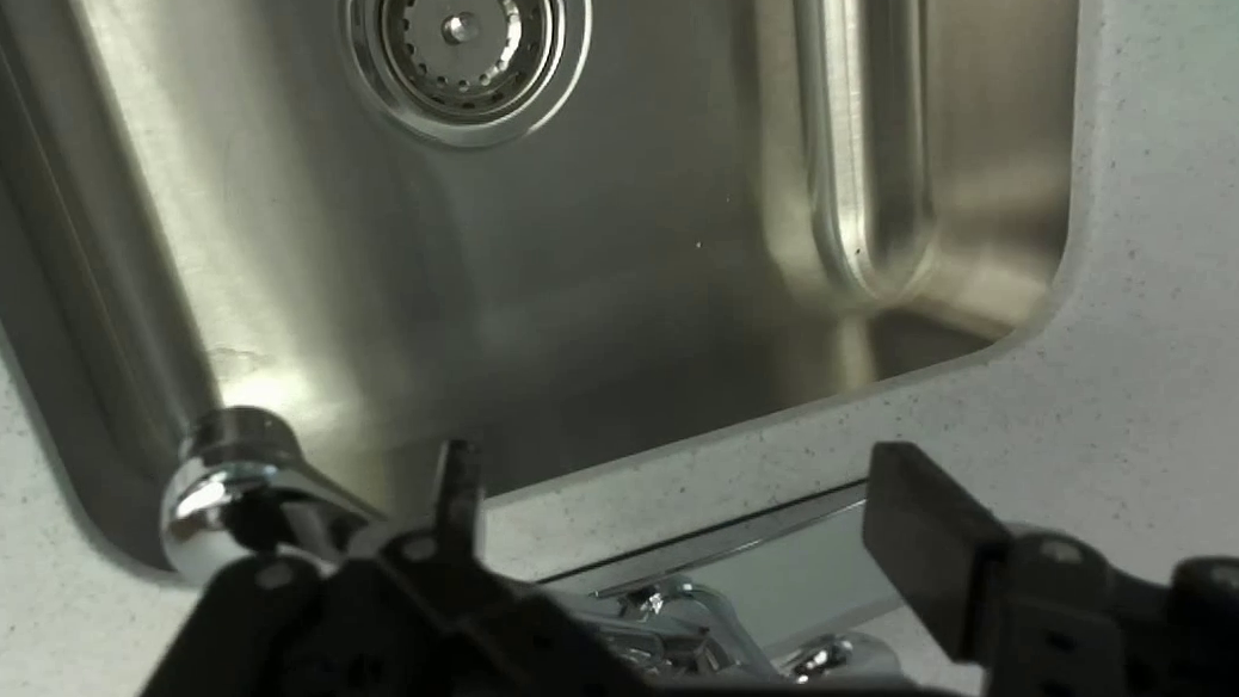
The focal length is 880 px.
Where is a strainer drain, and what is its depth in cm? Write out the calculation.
Position in the image: (468, 12)
Endpoints: (350, 42), (586, 42)
Apparent span = 586 - 350 = 236 px
True span ≈ 11.4 cm
Distance = focal length × true span / apparent span = 880 × 11.4 / 236 = 42.5 cm
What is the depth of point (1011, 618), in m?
0.097
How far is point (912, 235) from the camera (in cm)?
44.6
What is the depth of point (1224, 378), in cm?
37.5
